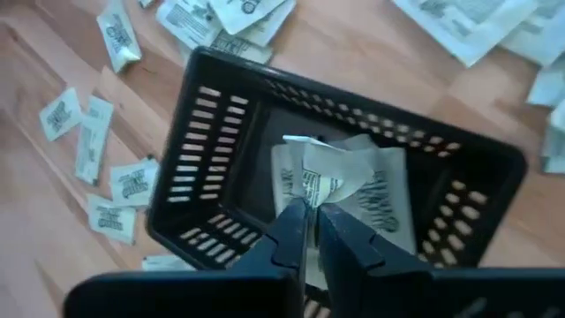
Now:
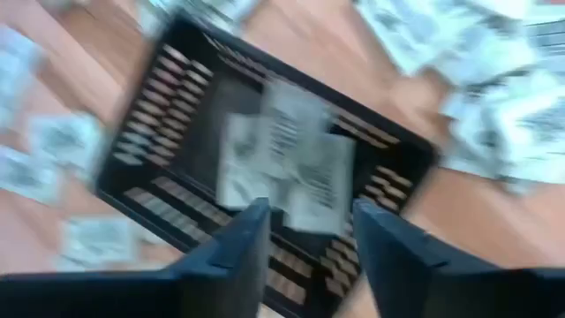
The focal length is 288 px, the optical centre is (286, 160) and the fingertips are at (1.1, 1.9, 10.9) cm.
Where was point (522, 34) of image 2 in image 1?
out of view
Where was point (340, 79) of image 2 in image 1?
[386, 85]
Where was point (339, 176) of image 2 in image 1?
[397, 195]
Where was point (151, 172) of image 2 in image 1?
[202, 208]
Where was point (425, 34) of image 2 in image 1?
[487, 9]
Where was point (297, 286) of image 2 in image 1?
out of view
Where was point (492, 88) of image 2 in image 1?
out of view
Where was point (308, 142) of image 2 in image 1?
[357, 161]
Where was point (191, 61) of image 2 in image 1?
[224, 95]
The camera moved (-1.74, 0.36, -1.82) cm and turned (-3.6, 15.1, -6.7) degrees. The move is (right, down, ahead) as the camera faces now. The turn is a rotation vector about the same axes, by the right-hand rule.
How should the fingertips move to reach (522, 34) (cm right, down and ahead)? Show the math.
Same point in image 1: out of view, so can't triangulate
Depth by eye ≈ 16.4 cm
Right of the camera ≈ 13.6 cm
Down from the camera ≈ -7.2 cm
From the fingertips = (right, down, depth) − fingertips = (13.6, -7.2, 16.4) − (1.1, 1.9, 10.9) = (12.5, -9.1, 5.5) cm
Would closing now pinch that exact spot? no
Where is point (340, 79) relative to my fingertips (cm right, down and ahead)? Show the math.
Same point in image 1: (386, 85)
Lens distortion: small
With the camera's turn undone = (386, 85) rotated by (3.6, -15.1, 6.7) degrees = (316, 78)
Parallax in x = 316 − 340 = -24 px
Pixels from centre = 316 − 286 = 30 px
Depth = (focal length × move right − pixels from centre × move ahead) / parallax = (288 × (-1.74) − 30 × (-1.82)) / (-24) = (-501.12 − (-54.6)) / (-24) = -446.52 / (-24) = 18.6 cm
Right of the camera = (x − centre x) × depth / focal length = (340 − 286) × 18.6 / 288 = 3.5 cm
Down from the camera = (y − centre y) × depth / focal length = (79 − 160) × 18.6 / 288 = -5.2 cm
From the fingertips = (right, down, depth) − fingertips = (3.5, -5.2, 18.6) − (1.1, 1.9, 10.9) = (2.4, -7.1, 7.7) cm
Would closing now pinch that exact spot? no
